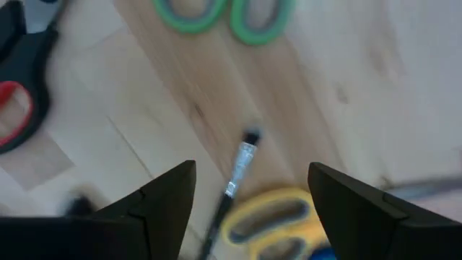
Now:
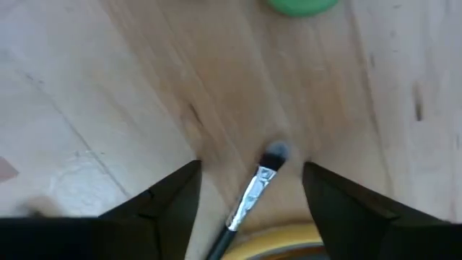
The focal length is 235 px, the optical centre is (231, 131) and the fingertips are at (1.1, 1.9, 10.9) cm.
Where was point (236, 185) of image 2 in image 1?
[229, 160]
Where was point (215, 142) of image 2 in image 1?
[213, 131]
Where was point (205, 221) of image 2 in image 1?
[208, 193]
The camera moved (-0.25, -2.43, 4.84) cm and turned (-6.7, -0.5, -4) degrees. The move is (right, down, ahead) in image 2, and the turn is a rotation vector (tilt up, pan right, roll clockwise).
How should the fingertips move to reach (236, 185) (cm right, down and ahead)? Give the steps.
Match in image 1: (229, 160)
Lens distortion: small
Corrected for the turn = (229, 160) rotated by (6.7, 0.5, 4) degrees = (230, 132)
Parallax in y = 132 - 185 = -53 px
Pixels from centre = 132 - 131 = 1 px
Depth = (focal length × move down - pixels from centre × move ahead) / parallax = (235 × (-2.43) - 1 × 4.84) / (-53) = (-571.05 - 4.84) / (-53) = -575.89 / (-53) = 10.9 cm
Right of the camera = (x - centre x) × depth / focal length = (236 - 231) × 10.9 / 235 = 0.2 cm
Down from the camera = (y - centre y) × depth / focal length = (185 - 131) × 10.9 / 235 = 2.5 cm
From the fingertips = (right, down, depth) - fingertips = (0.2, 2.5, 10.9) - (1.1, 1.9, 10.9) = (-0.9, 0.6, 0.0) cm
Between the fingers? yes
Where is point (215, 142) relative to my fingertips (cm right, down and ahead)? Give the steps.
Match in image 1: (213, 131)
Lens distortion: small
Corrected for the turn = (213, 131) rotated by (6.7, 0.5, 4) degrees = (216, 102)
Parallax in y = 102 - 142 = -40 px
Pixels from centre = 102 - 131 = -29 px
Depth = (focal length × move down - pixels from centre × move ahead) / parallax = (235 × (-2.43) - (-29) × 4.84) / (-40) = (-571.05 - (-140.36)) / (-40) = -430.69 / (-40) = 10.8 cm
Right of the camera = (x - centre x) × depth / focal length = (215 - 231) × 10.8 / 235 = -0.7 cm
Down from the camera = (y - centre y) × depth / focal length = (142 - 131) × 10.8 / 235 = 0.5 cm
From the fingertips = (right, down, depth) - fingertips = (-0.7, 0.5, 10.8) - (1.1, 1.9, 10.9) = (-1.8, -1.4, -0.1) cm
Between the fingers? maybe
